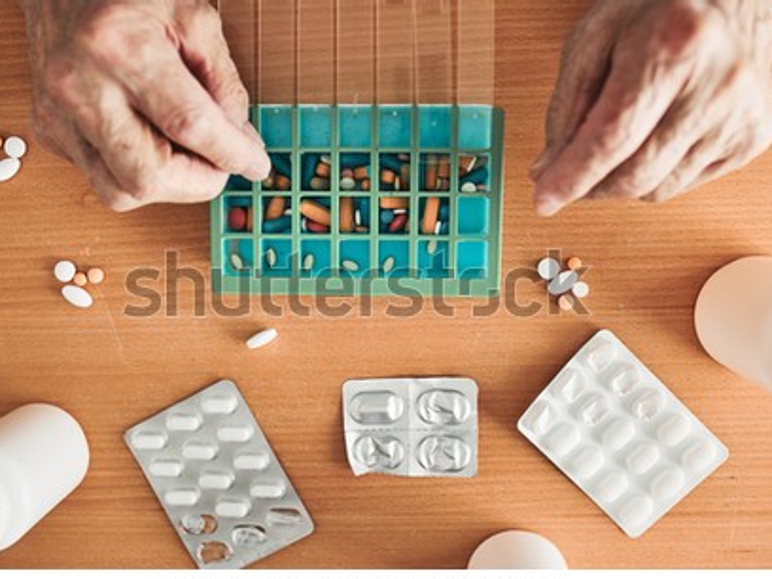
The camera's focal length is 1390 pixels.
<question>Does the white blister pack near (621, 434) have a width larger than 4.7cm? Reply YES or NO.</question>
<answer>YES</answer>
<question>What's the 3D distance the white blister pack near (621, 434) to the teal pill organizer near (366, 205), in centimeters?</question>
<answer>19.2cm</answer>
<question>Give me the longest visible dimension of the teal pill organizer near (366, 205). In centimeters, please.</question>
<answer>15.9cm</answer>
